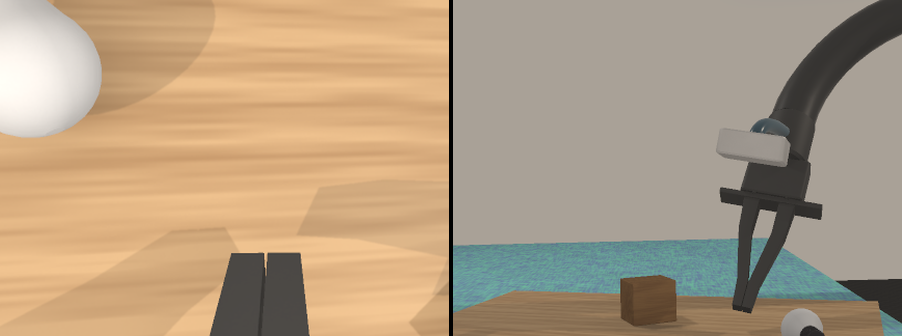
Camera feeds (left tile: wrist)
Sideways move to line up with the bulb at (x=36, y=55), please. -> Left: 5 centimeters.
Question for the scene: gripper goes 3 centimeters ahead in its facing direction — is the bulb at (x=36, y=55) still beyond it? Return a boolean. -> False
